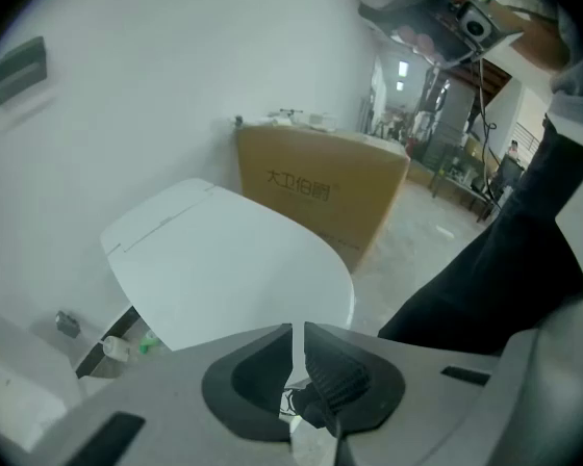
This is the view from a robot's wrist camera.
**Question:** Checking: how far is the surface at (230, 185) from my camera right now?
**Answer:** 87.9 cm.

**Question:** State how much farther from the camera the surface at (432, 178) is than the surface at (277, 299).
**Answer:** 197.0 cm.

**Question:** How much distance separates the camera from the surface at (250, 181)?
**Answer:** 87.9 cm.

